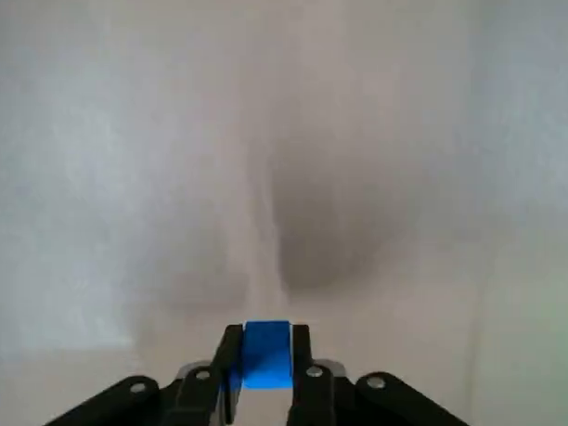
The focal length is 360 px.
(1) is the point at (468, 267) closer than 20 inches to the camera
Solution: yes
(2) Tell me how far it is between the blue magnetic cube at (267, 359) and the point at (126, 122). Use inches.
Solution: 4.5 inches
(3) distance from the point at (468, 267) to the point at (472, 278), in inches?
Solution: 0.3 inches
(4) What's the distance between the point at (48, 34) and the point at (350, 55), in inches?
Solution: 4.7 inches
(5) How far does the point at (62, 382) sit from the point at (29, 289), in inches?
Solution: 2.7 inches
